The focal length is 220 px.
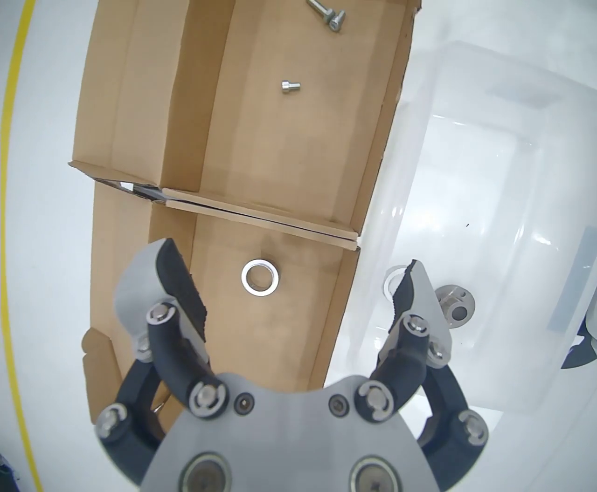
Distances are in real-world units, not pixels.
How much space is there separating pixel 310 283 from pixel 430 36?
0.325 meters

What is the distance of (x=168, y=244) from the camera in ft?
0.329

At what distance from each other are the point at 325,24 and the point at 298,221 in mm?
236

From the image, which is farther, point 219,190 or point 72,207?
point 72,207

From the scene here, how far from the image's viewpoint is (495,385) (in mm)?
290

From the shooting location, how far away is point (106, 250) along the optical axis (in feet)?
1.289

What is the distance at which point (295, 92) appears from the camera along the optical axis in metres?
0.260

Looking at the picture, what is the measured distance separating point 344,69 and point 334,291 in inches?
10.46

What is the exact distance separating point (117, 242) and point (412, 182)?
44.9cm

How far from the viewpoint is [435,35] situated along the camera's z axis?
232mm

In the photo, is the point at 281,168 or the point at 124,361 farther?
the point at 124,361

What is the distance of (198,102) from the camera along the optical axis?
249 millimetres

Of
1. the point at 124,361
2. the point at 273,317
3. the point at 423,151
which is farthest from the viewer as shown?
the point at 124,361

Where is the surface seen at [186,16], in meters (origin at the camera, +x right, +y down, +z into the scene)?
(-0.103, -0.229, 0.200)

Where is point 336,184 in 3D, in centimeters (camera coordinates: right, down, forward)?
(5.5, -7.8, 27.0)

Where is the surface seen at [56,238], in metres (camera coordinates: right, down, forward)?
(-0.498, -0.023, 0.443)

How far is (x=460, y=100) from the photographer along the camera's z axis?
0.241 metres

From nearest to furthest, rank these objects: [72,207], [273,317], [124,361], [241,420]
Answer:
[241,420] → [273,317] → [124,361] → [72,207]

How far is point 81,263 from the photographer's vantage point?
17.82 inches

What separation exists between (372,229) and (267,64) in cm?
23.6

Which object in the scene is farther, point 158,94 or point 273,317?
point 273,317

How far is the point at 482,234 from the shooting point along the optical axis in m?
0.260

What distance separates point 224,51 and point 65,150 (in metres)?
0.404
